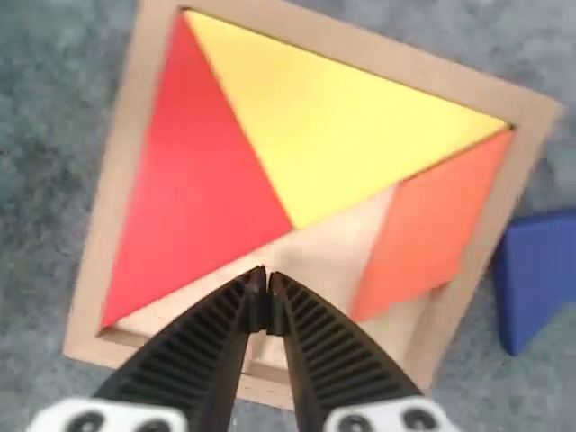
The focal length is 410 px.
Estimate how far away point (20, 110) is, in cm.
12.3
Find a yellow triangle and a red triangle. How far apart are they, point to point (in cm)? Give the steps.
Yellow triangle: pixel (337, 132), depth ≈ 12.0 cm
Red triangle: pixel (204, 204), depth ≈ 12.3 cm
Difference across the image ≈ 4.5 cm
Depth difference = 12.3 - 12.0 = 0.3 cm
Straight-line distance = sqrt(difference across the image^2 + depth difference^2) = sqrt(4.5^2 + 0.3^2) = 4.5 cm
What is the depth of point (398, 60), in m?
0.12
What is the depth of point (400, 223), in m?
0.13
